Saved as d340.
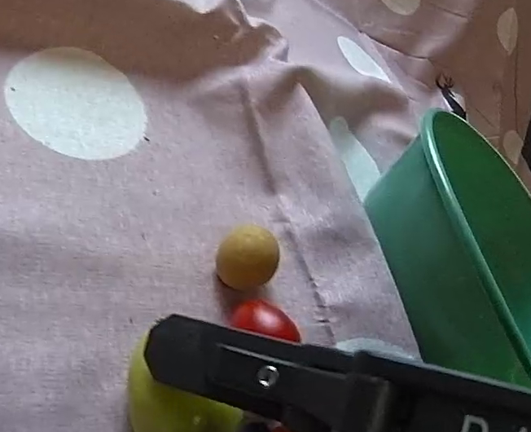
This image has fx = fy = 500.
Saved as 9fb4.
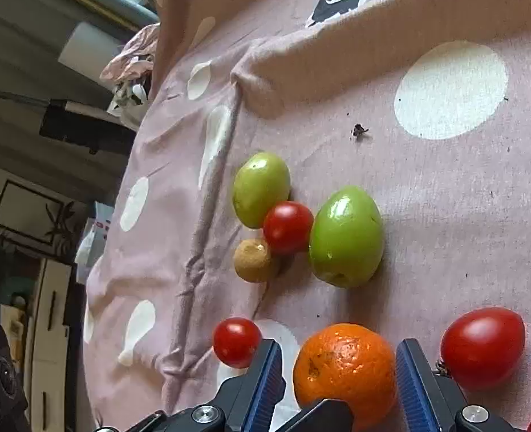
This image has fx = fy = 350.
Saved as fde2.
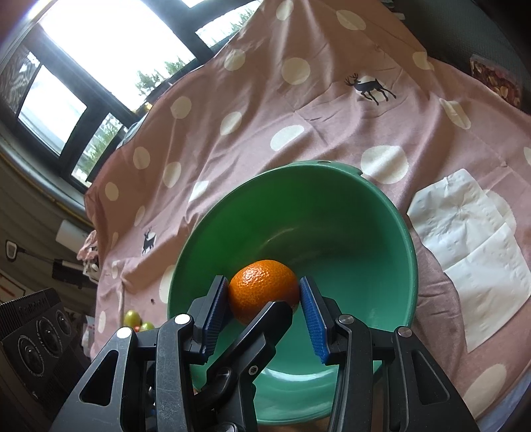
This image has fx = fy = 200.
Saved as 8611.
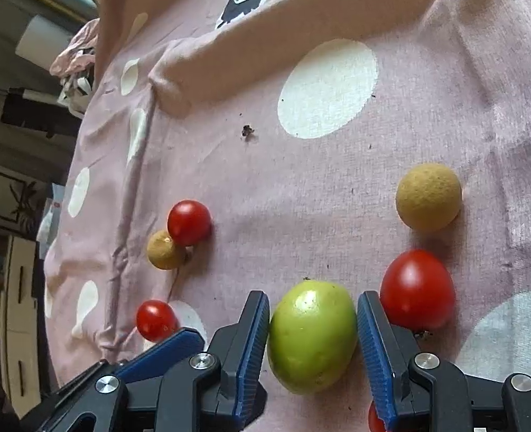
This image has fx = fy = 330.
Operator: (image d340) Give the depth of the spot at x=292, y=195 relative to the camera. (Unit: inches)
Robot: 9.6 in
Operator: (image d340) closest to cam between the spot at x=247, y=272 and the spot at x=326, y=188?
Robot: The spot at x=247, y=272
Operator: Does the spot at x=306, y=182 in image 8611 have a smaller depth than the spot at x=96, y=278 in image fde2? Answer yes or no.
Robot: Yes
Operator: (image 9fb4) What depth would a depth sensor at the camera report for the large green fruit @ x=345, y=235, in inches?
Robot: 5.7 in
